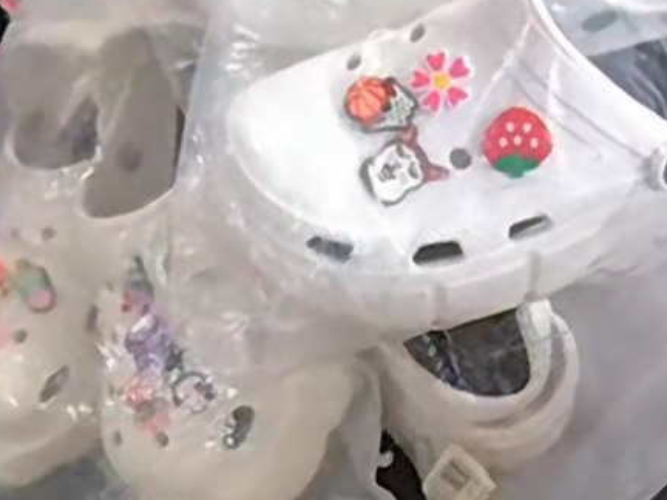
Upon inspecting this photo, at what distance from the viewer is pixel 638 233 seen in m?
0.41

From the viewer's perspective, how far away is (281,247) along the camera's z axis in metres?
0.38

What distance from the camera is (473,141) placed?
1.210 ft

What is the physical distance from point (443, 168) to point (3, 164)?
0.874 ft

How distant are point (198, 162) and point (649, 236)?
0.19 metres

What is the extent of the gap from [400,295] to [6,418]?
224 mm

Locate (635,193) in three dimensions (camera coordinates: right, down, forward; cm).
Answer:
(12.0, -2.2, 37.8)

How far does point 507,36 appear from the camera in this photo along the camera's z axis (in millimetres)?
356

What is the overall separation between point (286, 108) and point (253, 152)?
0.073 feet

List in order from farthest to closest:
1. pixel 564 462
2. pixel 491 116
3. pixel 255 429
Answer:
pixel 564 462 → pixel 255 429 → pixel 491 116

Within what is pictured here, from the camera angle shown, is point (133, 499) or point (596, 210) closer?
point (596, 210)

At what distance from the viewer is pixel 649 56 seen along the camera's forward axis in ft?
1.21

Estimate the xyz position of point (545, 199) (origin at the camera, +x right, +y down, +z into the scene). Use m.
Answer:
(0.083, -0.019, 0.373)

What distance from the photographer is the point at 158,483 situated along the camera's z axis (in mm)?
471

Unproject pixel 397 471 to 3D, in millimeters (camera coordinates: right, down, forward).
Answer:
(34, 115, 511)

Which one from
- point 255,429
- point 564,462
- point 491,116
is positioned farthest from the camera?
point 564,462

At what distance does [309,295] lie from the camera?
1.272 feet

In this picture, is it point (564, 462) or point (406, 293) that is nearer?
point (406, 293)

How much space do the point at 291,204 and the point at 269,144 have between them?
0.03 m

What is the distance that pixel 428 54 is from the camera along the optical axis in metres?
0.37

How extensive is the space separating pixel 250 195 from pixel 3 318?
195mm

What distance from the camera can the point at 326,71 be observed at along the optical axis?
385 mm
